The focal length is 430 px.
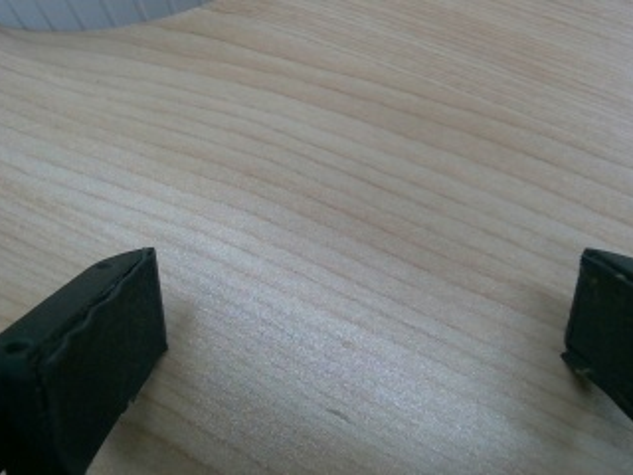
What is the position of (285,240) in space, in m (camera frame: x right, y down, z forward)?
(-0.007, 0.001, 0.105)

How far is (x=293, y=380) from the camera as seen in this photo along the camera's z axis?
0.090 m

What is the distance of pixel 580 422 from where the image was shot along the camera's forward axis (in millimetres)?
85

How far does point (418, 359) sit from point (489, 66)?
0.095 meters

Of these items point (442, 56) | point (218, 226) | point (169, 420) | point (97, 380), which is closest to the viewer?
point (97, 380)

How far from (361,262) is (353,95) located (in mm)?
54

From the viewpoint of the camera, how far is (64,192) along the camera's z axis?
0.371ft

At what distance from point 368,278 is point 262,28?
0.306 feet

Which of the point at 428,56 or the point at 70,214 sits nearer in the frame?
the point at 70,214

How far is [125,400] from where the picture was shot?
7.2 centimetres

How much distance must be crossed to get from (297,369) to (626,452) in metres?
0.067

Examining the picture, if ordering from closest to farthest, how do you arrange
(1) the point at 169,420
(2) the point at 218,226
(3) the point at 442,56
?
(1) the point at 169,420
(2) the point at 218,226
(3) the point at 442,56

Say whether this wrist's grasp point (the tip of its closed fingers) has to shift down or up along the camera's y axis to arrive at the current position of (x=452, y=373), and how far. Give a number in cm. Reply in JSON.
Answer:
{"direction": "down", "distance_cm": 2.0}

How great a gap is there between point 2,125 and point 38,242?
0.142 ft

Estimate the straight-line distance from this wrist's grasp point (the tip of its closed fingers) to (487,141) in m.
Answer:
0.051

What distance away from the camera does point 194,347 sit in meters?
0.094

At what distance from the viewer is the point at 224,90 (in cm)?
12.9

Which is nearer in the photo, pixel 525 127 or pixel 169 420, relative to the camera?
pixel 169 420

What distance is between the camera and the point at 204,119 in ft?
0.405

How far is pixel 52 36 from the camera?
14.2 cm

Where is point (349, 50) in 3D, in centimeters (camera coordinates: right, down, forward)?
(1.0, -6.0, 13.6)

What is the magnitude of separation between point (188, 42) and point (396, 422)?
12.7 centimetres

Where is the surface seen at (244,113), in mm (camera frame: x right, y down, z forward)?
(-21, -36, 124)

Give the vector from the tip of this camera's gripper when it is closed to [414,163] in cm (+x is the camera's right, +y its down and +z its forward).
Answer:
(1.5, -2.9, 0.3)

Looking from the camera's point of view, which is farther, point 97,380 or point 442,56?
point 442,56

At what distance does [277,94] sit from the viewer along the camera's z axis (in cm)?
12.8

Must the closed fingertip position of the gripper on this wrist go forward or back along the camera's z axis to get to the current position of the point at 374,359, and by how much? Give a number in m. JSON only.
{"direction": "back", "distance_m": 0.020}
